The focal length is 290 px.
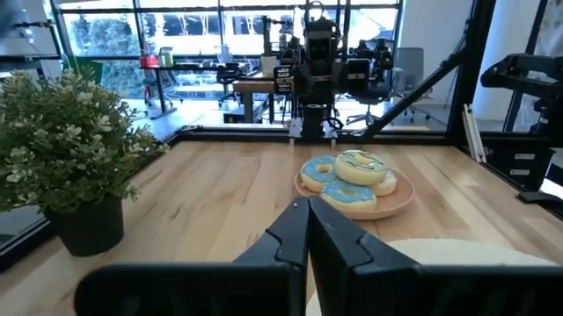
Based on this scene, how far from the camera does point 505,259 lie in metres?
0.335

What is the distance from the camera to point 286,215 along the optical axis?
0.286 ft

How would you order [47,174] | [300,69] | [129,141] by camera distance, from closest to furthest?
[47,174] < [129,141] < [300,69]

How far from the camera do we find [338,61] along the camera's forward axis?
57.1cm

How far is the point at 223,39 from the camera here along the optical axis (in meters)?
3.407

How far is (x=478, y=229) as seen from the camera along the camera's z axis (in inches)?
15.37

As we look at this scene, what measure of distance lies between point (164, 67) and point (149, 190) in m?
3.468

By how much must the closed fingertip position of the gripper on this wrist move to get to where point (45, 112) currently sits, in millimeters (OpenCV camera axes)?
(-234, -65, 155)

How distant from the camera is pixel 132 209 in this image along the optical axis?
0.445 m

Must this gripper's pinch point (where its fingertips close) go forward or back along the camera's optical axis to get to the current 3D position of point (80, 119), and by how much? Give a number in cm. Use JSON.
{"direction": "forward", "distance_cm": 16.8}

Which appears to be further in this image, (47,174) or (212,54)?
(212,54)

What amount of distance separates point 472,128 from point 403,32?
3.385 metres

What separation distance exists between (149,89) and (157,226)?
3813mm

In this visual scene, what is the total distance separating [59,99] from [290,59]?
0.442 m

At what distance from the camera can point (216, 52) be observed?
3475 millimetres

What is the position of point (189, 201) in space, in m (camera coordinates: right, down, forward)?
(-0.155, 0.066, 0.468)

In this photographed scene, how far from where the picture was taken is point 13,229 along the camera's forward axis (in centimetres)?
36.9

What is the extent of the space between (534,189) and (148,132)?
89.3cm

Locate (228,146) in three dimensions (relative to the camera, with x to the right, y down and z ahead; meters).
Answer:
(-0.140, -0.039, 0.725)

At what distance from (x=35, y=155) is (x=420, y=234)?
0.443 metres

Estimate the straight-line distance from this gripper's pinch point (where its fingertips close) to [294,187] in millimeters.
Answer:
404

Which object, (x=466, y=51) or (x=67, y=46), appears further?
(x=67, y=46)

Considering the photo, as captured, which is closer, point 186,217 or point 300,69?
point 186,217

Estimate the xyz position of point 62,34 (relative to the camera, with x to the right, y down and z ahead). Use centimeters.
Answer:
(-272.5, -157.0, 348.2)

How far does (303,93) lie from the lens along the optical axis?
0.555 metres

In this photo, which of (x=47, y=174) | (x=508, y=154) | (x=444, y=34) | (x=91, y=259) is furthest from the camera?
(x=444, y=34)

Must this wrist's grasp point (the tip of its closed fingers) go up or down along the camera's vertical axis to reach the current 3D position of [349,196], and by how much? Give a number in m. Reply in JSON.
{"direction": "down", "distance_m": 0.031}
